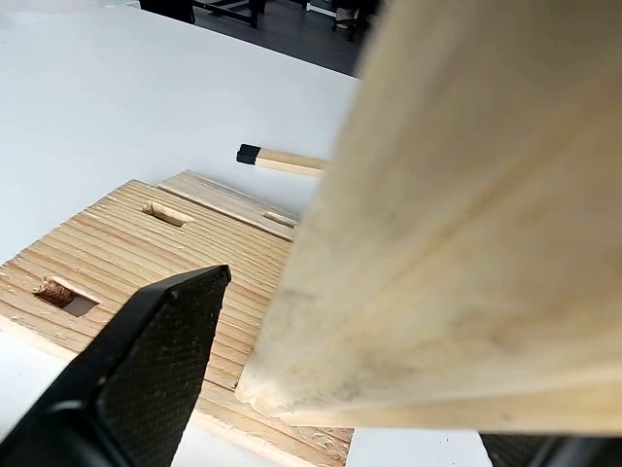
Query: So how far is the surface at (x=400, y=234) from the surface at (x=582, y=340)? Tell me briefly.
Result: I get 3 centimeters.
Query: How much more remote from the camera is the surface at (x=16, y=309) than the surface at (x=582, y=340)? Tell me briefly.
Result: The gap is 11 centimeters.
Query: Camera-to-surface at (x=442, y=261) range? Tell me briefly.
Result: I'd say 5 centimeters.
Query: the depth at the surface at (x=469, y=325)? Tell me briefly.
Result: The depth is 5 centimeters.
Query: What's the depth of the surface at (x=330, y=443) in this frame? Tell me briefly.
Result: Close to 15 centimeters.
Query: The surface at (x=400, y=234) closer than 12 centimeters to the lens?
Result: yes
